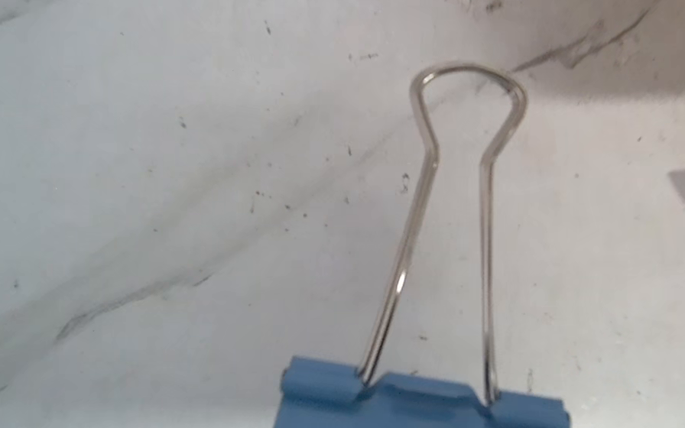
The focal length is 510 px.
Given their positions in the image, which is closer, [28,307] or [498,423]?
[498,423]

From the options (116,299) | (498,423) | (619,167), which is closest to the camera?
(498,423)

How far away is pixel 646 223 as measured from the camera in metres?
0.149

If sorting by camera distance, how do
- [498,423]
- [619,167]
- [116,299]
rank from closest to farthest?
[498,423] → [619,167] → [116,299]

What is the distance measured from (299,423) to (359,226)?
7.8 cm

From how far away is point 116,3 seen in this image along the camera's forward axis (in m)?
0.178

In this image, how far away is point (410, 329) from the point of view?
0.159 metres

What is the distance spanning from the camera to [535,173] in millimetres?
155

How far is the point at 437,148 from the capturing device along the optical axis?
16.0 cm

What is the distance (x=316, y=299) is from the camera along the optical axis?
0.539ft

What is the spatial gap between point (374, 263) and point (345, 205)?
0.019m

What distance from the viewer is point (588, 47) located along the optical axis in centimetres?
15.4

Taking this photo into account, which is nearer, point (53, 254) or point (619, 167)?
point (619, 167)

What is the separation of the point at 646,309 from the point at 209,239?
0.452ft

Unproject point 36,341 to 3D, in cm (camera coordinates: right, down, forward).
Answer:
(-9.2, 3.6, 17.7)

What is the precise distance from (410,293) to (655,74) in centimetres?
10.3

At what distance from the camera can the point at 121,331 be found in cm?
17.3

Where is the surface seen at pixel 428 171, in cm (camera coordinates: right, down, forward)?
(2.8, -1.3, 16.0)

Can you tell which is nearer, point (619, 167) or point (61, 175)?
point (619, 167)

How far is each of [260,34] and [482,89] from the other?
0.074m

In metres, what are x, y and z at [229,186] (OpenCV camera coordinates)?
(-0.034, -0.008, 0.170)

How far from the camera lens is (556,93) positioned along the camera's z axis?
15.5 cm

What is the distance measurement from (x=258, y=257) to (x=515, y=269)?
0.264 ft
